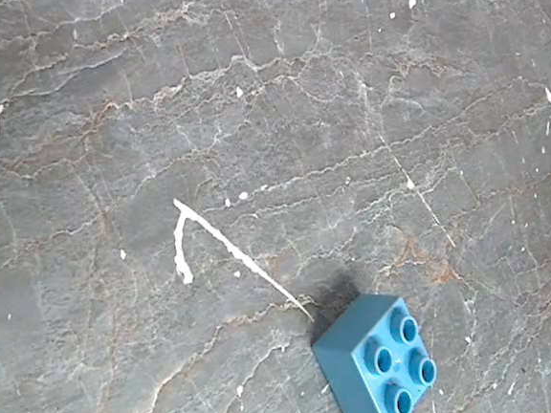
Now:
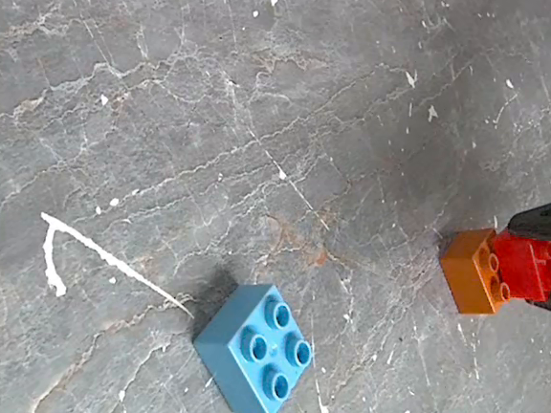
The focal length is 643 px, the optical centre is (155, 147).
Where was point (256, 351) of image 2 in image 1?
[380, 363]
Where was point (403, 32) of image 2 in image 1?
[544, 45]
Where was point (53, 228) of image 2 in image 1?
[183, 215]
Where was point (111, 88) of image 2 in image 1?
[246, 81]
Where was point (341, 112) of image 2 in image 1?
[475, 124]
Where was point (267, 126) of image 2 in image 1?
[397, 133]
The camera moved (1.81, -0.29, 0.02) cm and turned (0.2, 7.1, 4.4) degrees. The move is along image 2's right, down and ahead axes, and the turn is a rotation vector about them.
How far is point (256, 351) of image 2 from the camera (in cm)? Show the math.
In image 1: (380, 363)
Lens distortion: small, but non-square pixels can throw off triangulation
Depth by eye ≈ 22.5 cm
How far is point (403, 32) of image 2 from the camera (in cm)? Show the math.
In image 1: (544, 45)
Lens distortion: small, but non-square pixels can throw off triangulation
Depth by eye ≈ 36.3 cm
